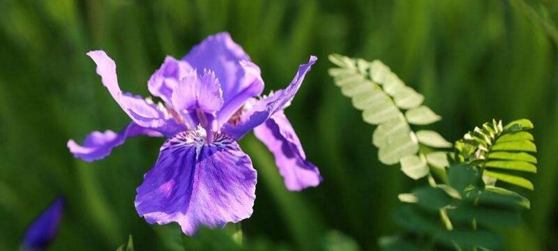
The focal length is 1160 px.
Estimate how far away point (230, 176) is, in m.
0.41
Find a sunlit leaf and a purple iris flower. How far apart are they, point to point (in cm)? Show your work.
Sunlit leaf: at (513, 156), depth: about 40.4 cm
Purple iris flower: at (204, 135), depth: about 44.8 cm
Difference in the image plane: about 11.1 cm
Depth difference = 44.8 - 40.4 = 4.4 cm
Total distance = sqrt(difference in the image plane^2 + depth difference^2) = sqrt(11.1^2 + 4.4^2) = 11.9 cm
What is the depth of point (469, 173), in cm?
38.5
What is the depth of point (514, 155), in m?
0.40
